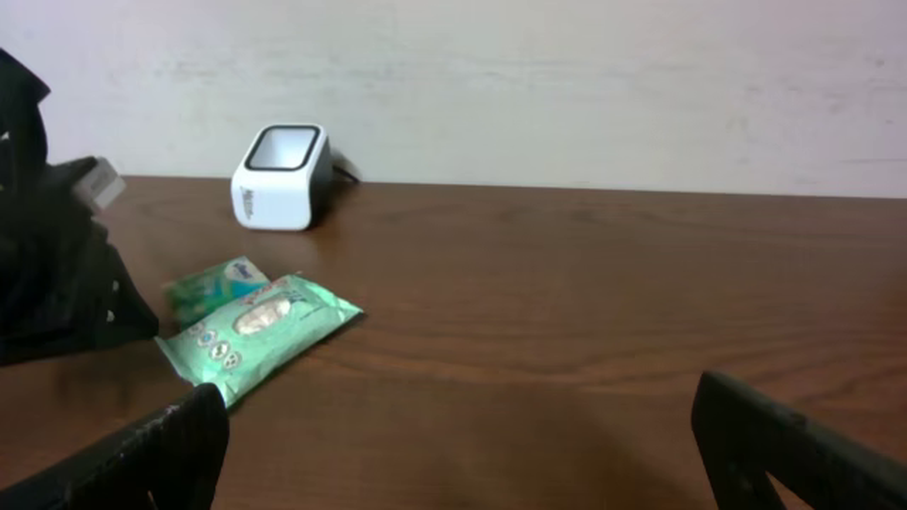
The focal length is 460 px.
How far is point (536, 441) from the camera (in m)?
0.272
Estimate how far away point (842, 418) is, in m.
0.281
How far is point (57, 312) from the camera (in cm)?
23.4
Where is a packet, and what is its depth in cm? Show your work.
Pixel: (265, 326)
Endpoints: (185, 378), (315, 285)
Size in pixels = sqrt((315 - 185)**2 + (378 - 285)**2) = 160 px
Real size ~ 11.1 cm
Distance from the camera = focal length * real size / size in pixels = 460 * 11.1 / 160 = 31.9 cm
